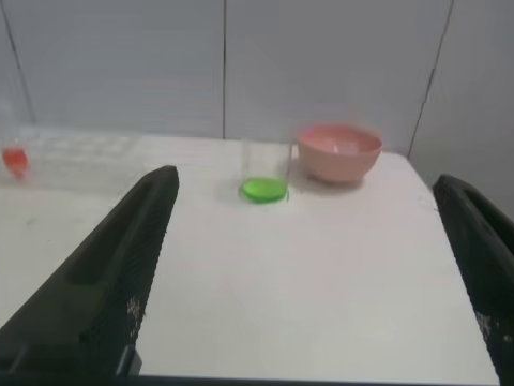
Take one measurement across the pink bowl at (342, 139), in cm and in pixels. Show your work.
Physical size: about 13.0 cm
Edge pixels: (299, 153), (380, 153)
Size in pixels = 380 - 299 = 81 px
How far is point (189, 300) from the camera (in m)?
0.36
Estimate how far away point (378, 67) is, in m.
0.67
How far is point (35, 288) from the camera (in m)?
0.35
